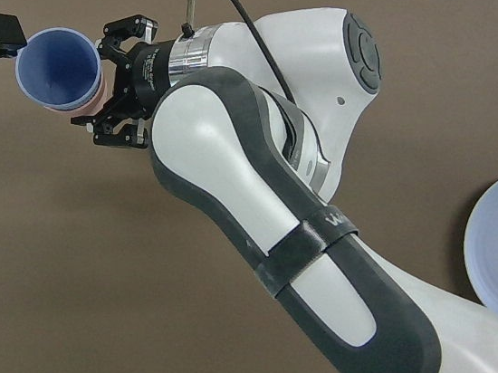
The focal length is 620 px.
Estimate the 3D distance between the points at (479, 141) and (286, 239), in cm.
58.2
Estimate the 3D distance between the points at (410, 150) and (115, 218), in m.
0.41
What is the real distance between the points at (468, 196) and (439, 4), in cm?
27.1
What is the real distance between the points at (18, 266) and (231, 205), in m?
0.52
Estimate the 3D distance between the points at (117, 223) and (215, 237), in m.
0.14
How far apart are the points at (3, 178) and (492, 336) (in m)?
0.65
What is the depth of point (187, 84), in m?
0.44
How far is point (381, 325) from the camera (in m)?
0.35
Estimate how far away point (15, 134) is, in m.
0.85
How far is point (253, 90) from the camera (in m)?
0.43
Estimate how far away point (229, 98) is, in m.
0.42
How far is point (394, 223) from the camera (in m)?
0.84
